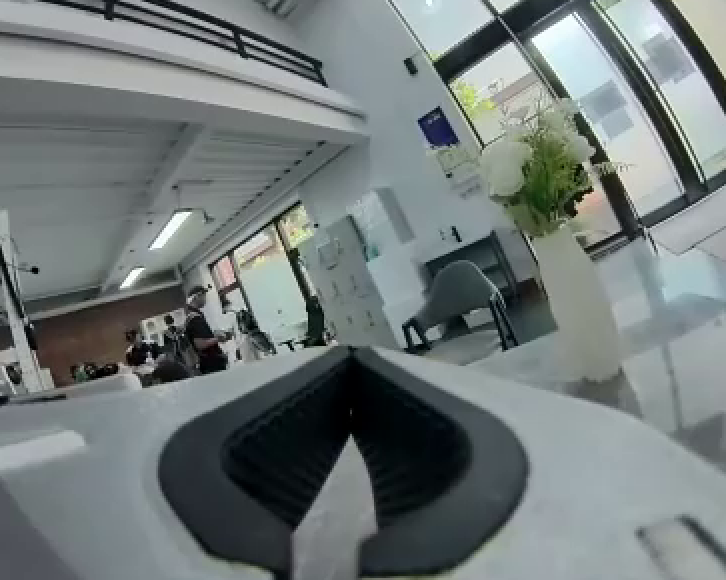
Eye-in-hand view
- whats closer to the camera the vase at (577, 293) or the spot at (571, 13)
Answer in a sentence.
- The vase at (577, 293) and the spot at (571, 13) differ in depth, and the closer of them is the vase at (577, 293).
- depth of the spot at (597, 353)
Answer in a sentence.
- The z-distance from the camera to the spot at (597, 353) is 1.1 ft.
- Tell me the distance between the camera and the spot at (633, 107). Answer in a sentence.
- The distance between the lens and the spot at (633, 107) is 6.6 ft.
- If you measured from the camera, would the spot at (113, 153) or the spot at (457, 131) be closer? Answer in a sentence.
- The spot at (113, 153) and the spot at (457, 131) differ in depth, and the closer of them is the spot at (113, 153).
